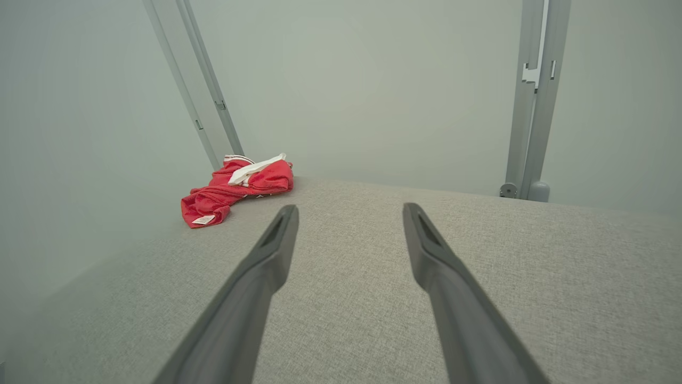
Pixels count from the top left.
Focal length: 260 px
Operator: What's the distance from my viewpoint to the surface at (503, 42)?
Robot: 42.9 cm
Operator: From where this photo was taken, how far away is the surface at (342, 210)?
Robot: 38.3 cm
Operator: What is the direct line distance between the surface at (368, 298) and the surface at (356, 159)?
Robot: 50.5 cm
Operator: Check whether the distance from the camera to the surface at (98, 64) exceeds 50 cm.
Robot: yes
